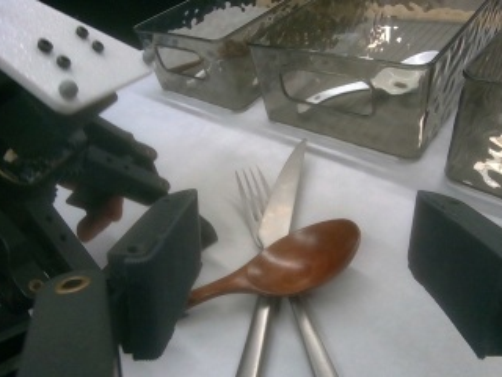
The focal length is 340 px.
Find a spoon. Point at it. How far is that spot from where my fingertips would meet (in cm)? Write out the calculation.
Where the fingertips would meet: pixel (301, 208), depth: about 11.2 cm
Spoon: pixel (309, 255), depth: about 18.2 cm
Ahead = object depth - fingertip depth = 18.2 - 11.2 = 7.0 cm
Right of the fingertips: about 1.0 cm
Down from the fingertips: about 2.9 cm
Distance = sqrt(ahead^2 + right^2 + down^2) = sqrt(7.0^2 + 1.0^2 + 2.9^2) = 7.6 cm
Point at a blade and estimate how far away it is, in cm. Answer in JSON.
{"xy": [278, 215], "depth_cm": 22.9}
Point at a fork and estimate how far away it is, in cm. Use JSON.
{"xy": [254, 189], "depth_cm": 26.8}
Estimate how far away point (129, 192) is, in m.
0.19
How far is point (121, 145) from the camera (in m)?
0.19
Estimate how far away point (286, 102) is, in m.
0.30
